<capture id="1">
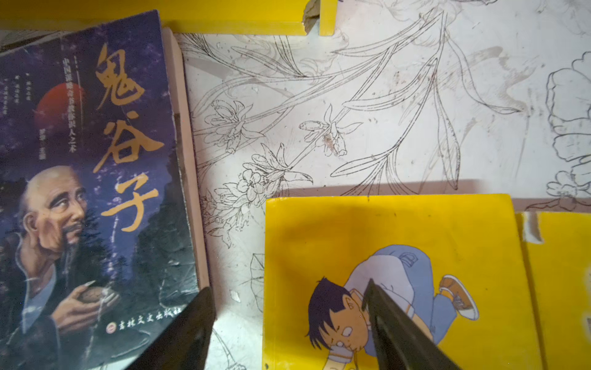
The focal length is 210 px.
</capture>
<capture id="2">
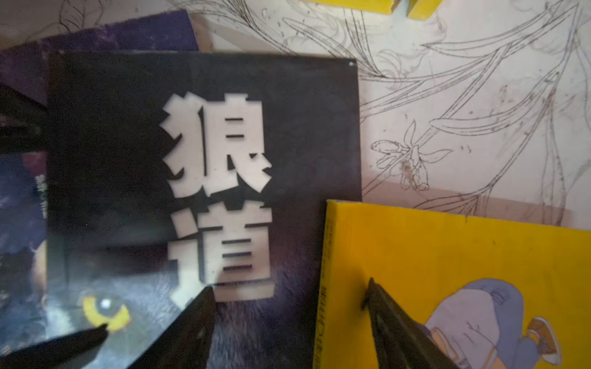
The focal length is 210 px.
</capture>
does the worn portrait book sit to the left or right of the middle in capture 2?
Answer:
left
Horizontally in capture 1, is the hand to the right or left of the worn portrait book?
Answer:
left
